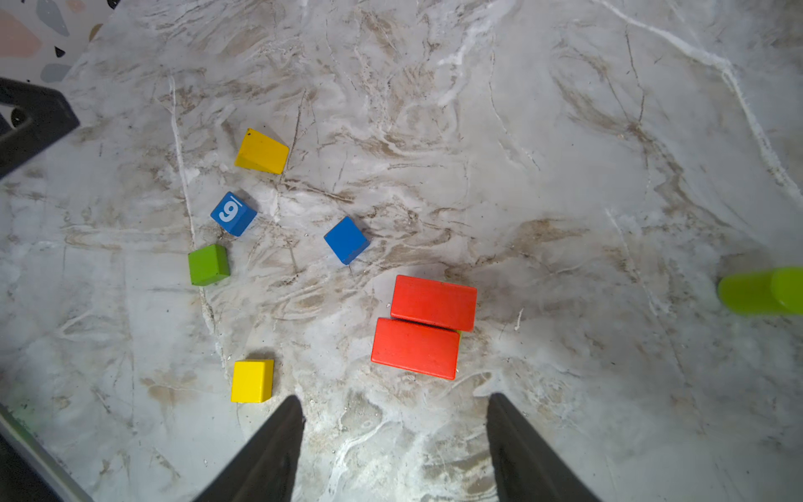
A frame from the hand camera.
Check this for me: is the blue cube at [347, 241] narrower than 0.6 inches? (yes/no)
No

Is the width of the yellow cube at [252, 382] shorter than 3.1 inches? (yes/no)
Yes

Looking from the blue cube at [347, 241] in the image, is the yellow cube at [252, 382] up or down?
Down

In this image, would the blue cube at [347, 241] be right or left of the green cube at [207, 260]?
Right

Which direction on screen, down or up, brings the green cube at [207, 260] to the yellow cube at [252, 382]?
Down

